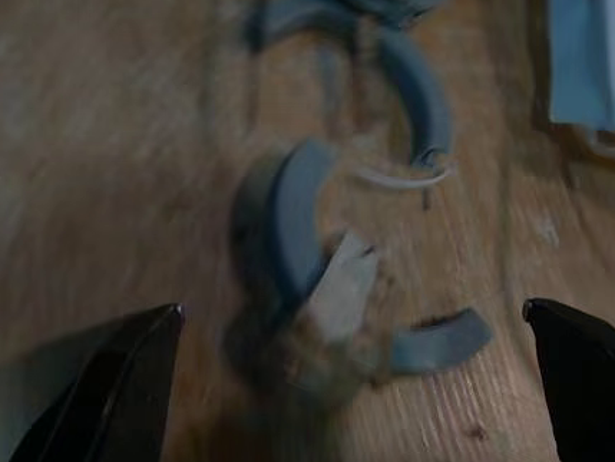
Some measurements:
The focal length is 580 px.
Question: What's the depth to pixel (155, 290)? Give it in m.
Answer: 0.119

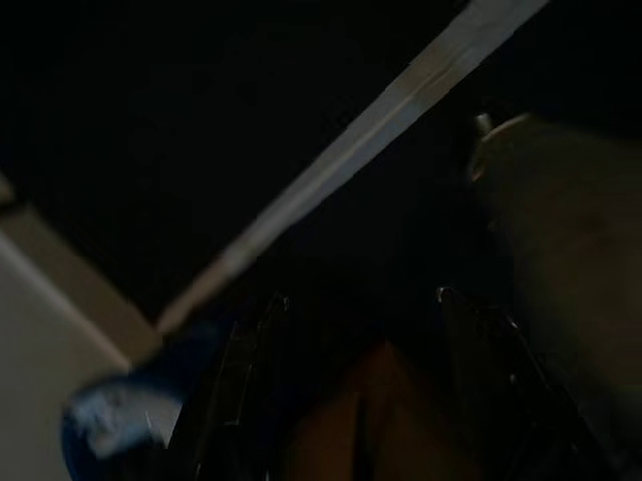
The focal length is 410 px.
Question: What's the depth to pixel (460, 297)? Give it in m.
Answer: 0.098

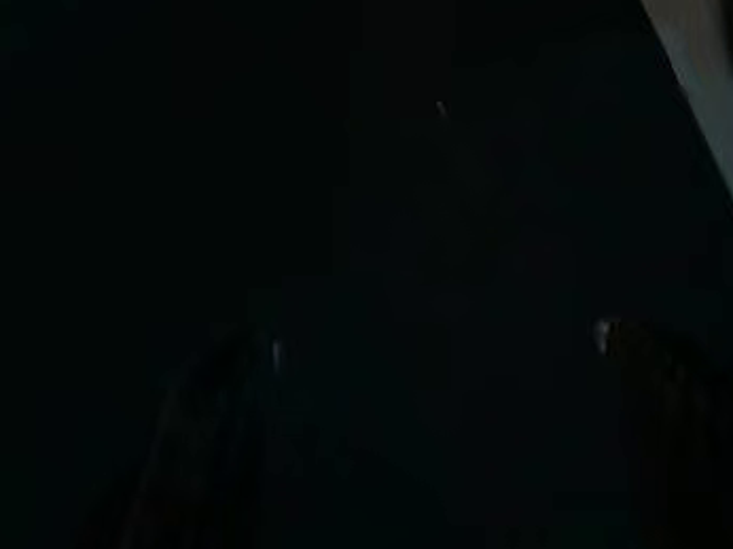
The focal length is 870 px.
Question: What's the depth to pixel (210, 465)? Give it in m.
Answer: 0.080

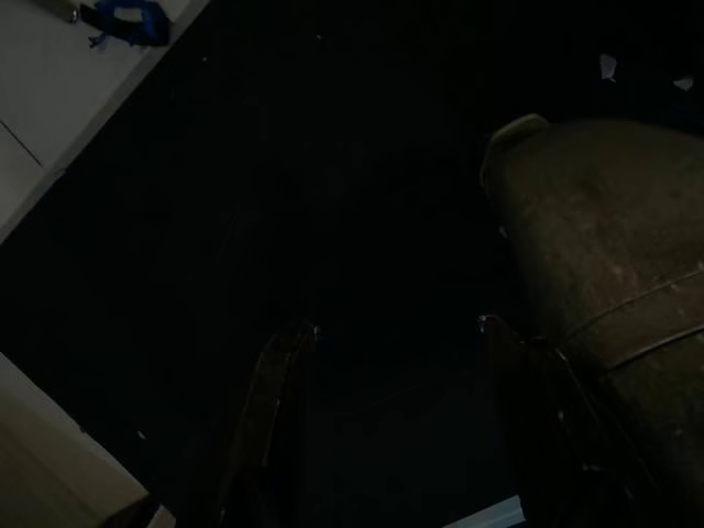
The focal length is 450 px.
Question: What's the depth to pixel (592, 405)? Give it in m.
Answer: 0.072

